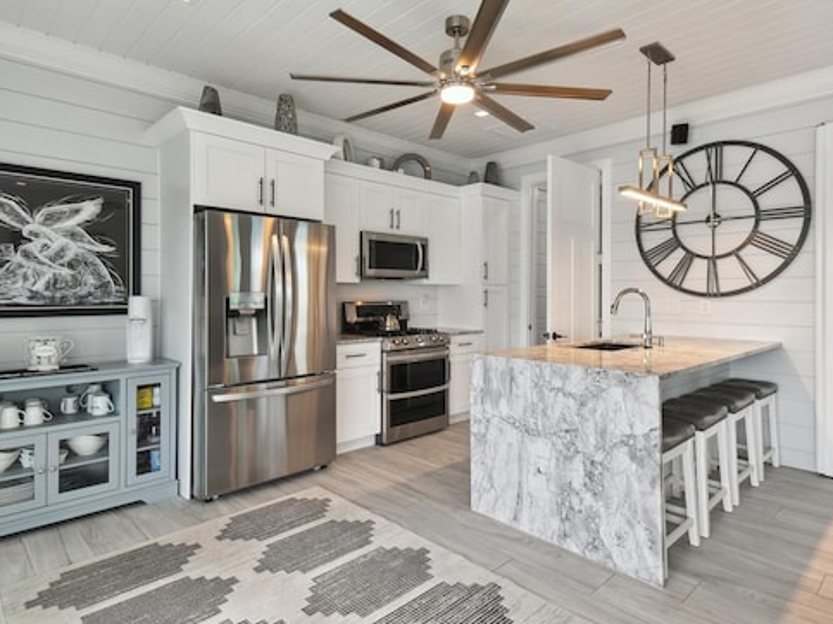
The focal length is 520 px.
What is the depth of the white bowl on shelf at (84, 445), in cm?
294.5
